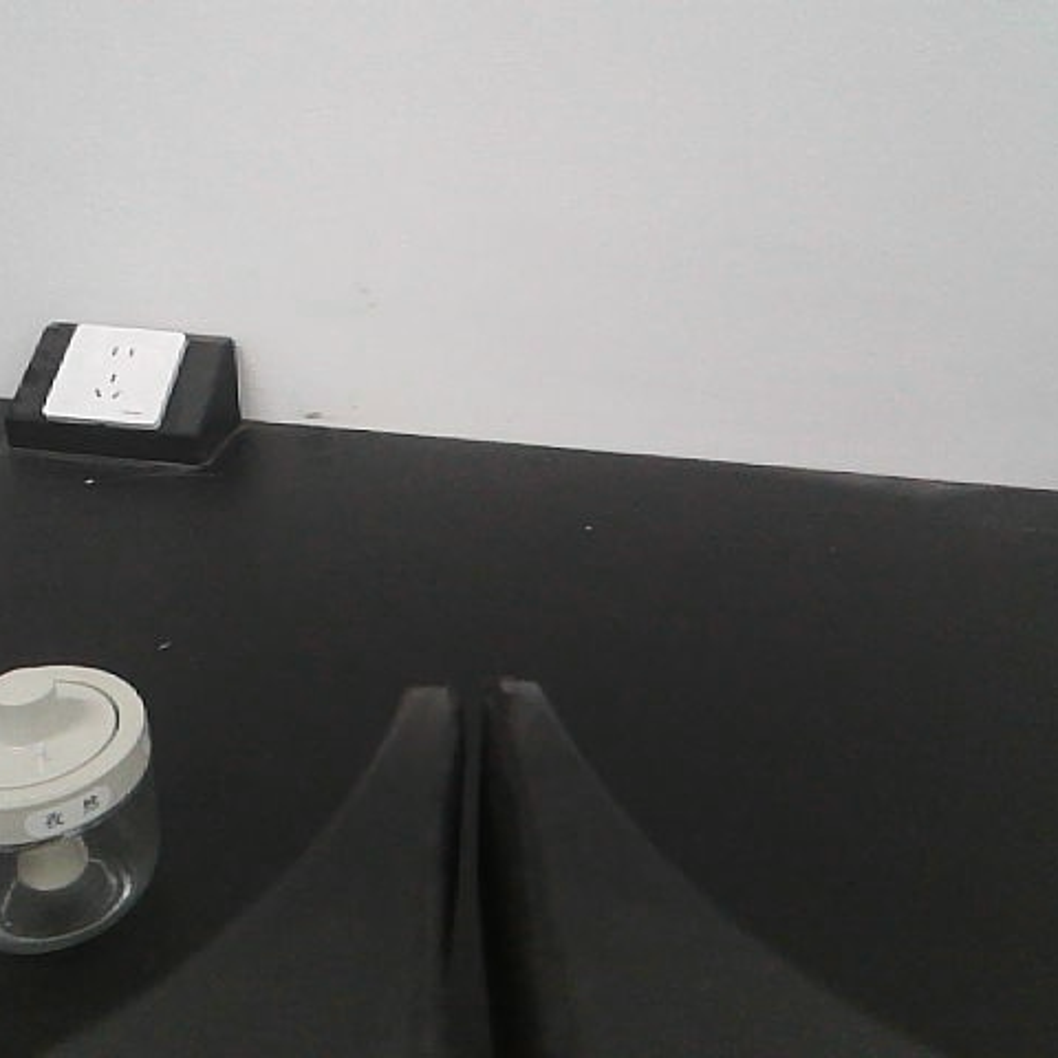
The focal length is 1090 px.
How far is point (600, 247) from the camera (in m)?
0.78
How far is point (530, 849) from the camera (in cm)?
8.5
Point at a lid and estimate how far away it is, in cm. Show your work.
Pixel: (27, 754)
Opposite edges: (11, 673), (49, 837)
Apparent size = √((49 - 11)² + (837 - 673)²) = 168 px
Actual size ≈ 6.0 cm
Distance from the camera = focal length × actual size / apparent size = 1090 × 6.0 / 168 = 38.9 cm
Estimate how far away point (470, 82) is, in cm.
73.5
